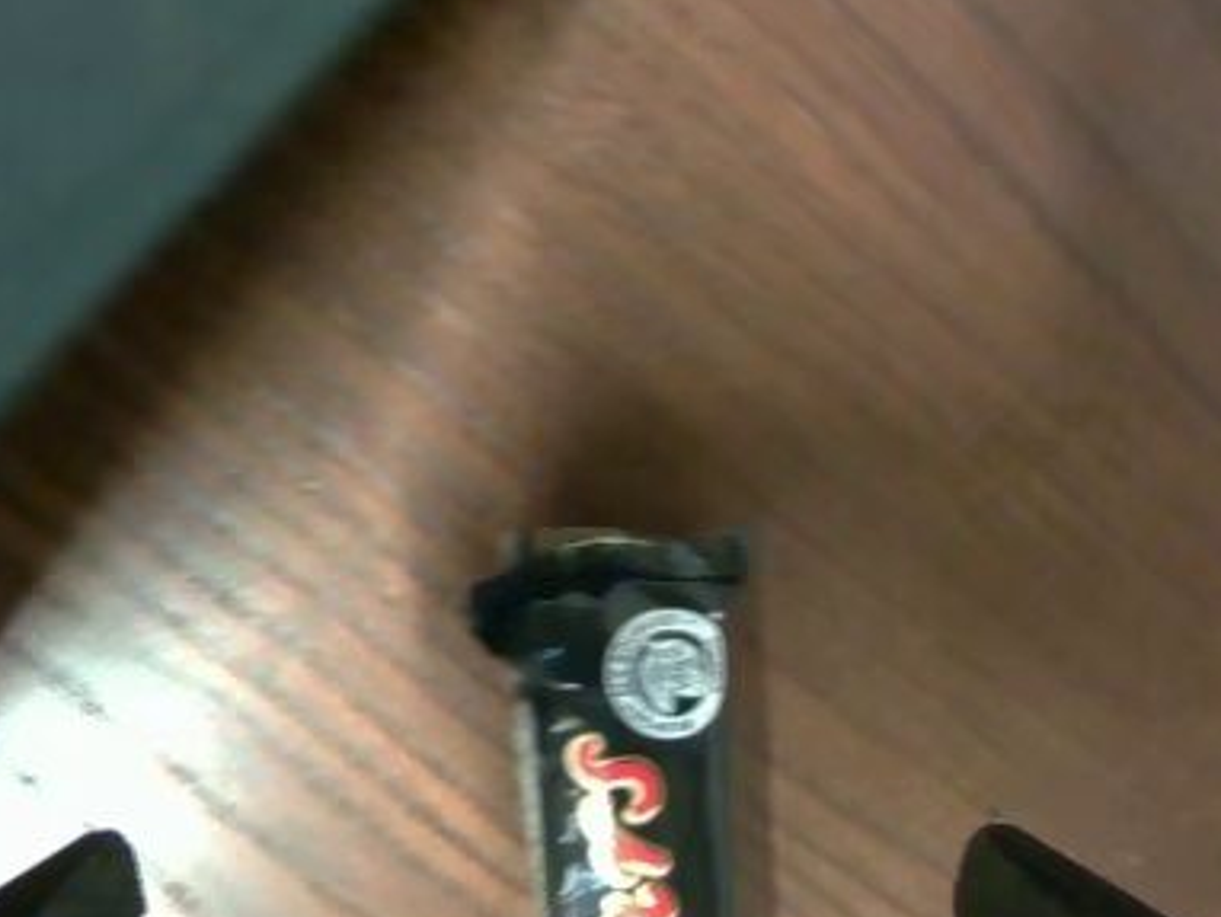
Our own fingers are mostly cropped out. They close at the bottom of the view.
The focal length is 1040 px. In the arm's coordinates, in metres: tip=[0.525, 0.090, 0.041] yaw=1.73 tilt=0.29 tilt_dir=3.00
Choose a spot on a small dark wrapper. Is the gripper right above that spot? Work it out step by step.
Small dark wrapper: at (602, 611)
Spot straight below the gripper: (507, 761)
Gap right in the picture ≈ 0.011 m
Gap up in the picture ≈ 0.020 m
Picture right, in the arm's axes = (cos(yaw), sin(yaw)) = (cos(1.73), sin(1.73)) = (-0.159, 0.987)
Picture up, in the arm's axes = (-sin(yaw), cos(yaw)) = (-0.987, -0.159)
Move = gap right × picture right + gap up × picture up = 0.011 × (-0.159, 0.987) + 0.020 × (-0.987, -0.159) = (-0.021, 0.008) m
New position = tip + move = (0.525, 0.090) + (-0.021, 0.008) = (0.504, 0.098) m
Distance to move = √((-0.021)² + 0.008²) = 0.022 m
Lined up (within 0.02 m)? 0.022 ≥ 0.02, so no
